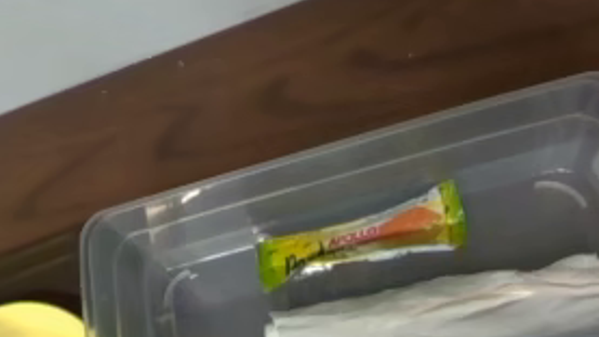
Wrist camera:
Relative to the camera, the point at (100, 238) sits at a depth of 17.0 in.
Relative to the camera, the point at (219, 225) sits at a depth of 18.8 in.
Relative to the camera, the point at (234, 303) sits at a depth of 19.4 in.
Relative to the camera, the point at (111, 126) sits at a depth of 23.1 in.
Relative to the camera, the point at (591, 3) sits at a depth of 21.5 in.
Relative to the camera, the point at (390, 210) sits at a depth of 18.7 in.
